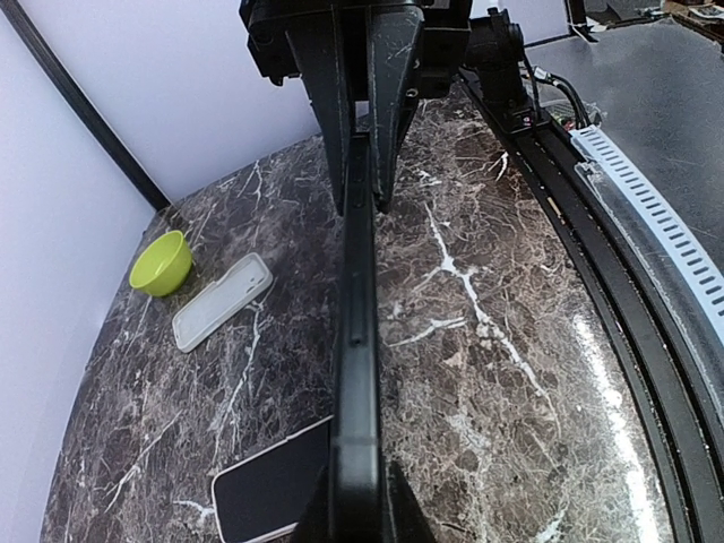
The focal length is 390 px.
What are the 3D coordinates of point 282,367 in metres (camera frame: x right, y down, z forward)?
(-0.069, 0.093, 0.370)

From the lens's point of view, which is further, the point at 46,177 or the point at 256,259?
the point at 46,177

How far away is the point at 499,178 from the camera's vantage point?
1.366 ft

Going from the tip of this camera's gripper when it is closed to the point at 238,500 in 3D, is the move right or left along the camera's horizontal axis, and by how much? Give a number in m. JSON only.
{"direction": "left", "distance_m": 0.099}

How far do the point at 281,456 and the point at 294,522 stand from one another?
0.058 metres

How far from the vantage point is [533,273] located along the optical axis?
1.050 ft

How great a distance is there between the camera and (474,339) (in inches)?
12.03

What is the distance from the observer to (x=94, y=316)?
61.7cm

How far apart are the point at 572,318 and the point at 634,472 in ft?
0.432

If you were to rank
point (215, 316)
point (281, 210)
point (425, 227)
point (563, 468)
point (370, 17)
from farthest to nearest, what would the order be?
point (281, 210)
point (215, 316)
point (425, 227)
point (563, 468)
point (370, 17)

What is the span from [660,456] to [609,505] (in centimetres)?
4.8

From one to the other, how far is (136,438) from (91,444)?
0.108m

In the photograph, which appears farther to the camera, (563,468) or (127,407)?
(127,407)

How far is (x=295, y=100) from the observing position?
71.4 cm

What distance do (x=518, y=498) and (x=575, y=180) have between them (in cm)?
31.7

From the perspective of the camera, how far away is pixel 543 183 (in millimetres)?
385

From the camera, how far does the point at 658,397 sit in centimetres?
20.5

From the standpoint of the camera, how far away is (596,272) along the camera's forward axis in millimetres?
293

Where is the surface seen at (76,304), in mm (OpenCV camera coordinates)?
(-505, 59, 584)

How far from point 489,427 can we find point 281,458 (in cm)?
16.7

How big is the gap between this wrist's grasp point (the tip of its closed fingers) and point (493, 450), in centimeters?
19.1

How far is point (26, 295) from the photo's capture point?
1.593 ft

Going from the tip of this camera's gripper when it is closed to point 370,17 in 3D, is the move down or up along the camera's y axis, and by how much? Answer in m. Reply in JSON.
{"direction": "up", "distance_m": 0.152}

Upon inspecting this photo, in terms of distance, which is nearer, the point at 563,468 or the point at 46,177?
the point at 563,468

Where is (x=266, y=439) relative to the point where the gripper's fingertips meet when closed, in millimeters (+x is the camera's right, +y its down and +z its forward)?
(-80, 97, 230)

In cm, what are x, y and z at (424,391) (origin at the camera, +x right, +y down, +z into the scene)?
(5.7, 9.5, 29.4)

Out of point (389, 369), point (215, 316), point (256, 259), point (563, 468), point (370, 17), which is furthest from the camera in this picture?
point (256, 259)
